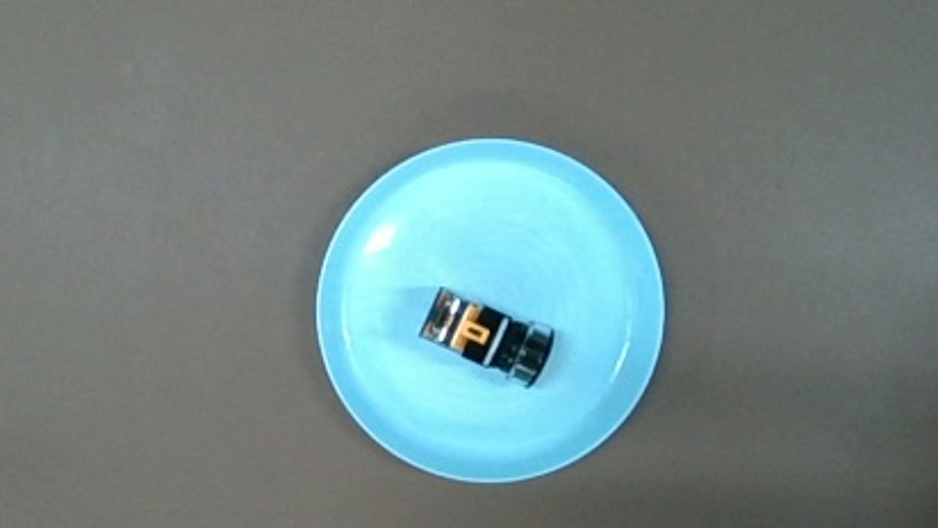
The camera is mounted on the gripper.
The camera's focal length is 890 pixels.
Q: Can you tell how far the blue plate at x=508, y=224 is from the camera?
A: That's 48.6 centimetres.
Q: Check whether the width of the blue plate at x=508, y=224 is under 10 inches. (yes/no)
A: Yes
